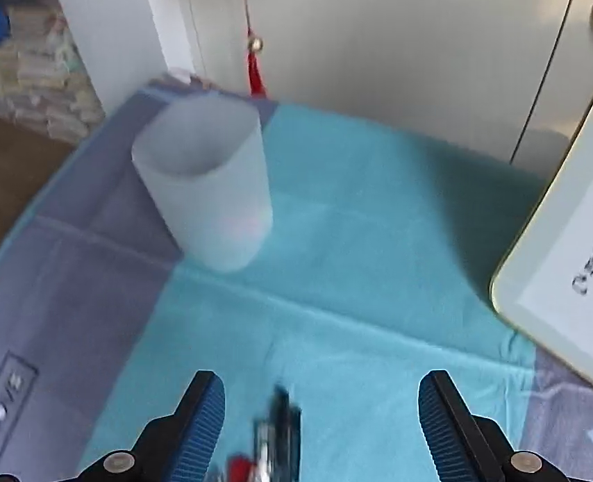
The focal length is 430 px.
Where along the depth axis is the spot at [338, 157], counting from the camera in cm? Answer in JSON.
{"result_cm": 34.6}
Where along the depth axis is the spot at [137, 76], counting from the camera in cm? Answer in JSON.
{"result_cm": 68.2}
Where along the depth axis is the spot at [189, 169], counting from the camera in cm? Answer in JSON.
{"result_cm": 27.5}
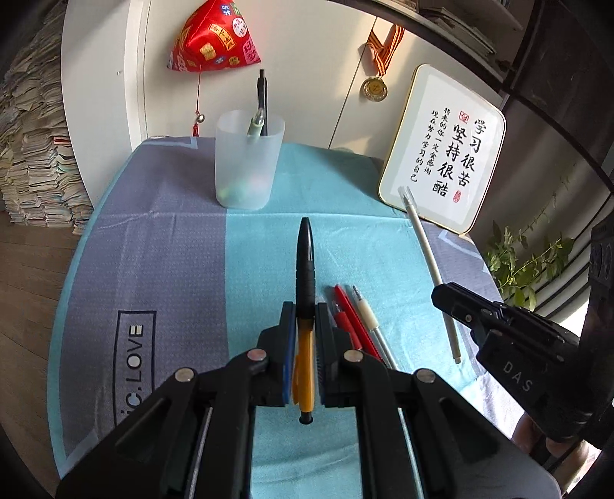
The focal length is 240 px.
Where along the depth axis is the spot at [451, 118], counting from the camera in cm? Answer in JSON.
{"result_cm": 26.8}
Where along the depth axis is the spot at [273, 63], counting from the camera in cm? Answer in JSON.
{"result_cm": 40.5}
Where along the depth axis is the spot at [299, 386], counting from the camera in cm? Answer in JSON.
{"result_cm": 10.4}
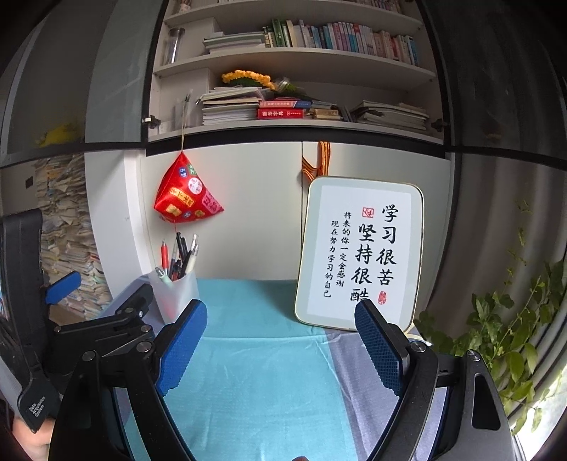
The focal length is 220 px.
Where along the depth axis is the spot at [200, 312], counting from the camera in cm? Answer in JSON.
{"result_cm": 11.1}
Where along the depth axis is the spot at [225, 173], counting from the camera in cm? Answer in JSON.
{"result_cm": 58.8}
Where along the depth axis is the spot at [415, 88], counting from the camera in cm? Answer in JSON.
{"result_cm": 60.8}
